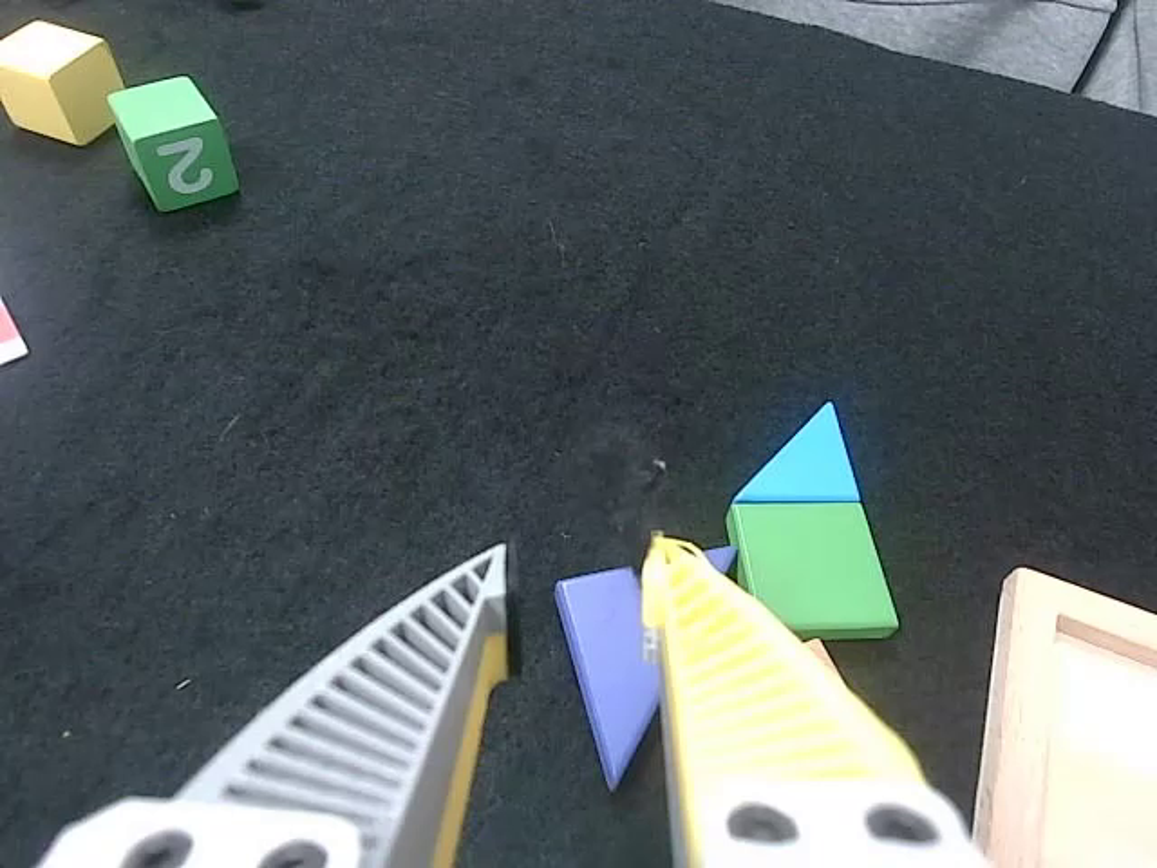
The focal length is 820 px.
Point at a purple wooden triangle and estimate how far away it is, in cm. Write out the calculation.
Position in the image: (608, 660)
Edge pixels: (593, 574), (633, 758)
Apparent size = sqrt((633 - 593)**2 + (758 - 574)**2) = 188 px
Physical size ~ 4.1 cm
Distance = focal length * physical size / apparent size = 820 * 4.1 / 188 = 17.9 cm
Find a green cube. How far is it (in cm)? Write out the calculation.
Position in the image: (170, 141)
Edge pixels: (152, 81), (198, 203)
Apparent size = sqrt((198 - 152)**2 + (203 - 81)**2) = 130 px
Physical size ~ 4.1 cm
Distance = focal length * physical size / apparent size = 820 * 4.1 / 130 = 25.9 cm
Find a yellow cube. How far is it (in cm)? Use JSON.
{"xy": [60, 78], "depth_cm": 26.7}
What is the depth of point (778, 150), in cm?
31.0
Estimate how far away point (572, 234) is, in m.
0.276
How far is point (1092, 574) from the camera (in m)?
0.211
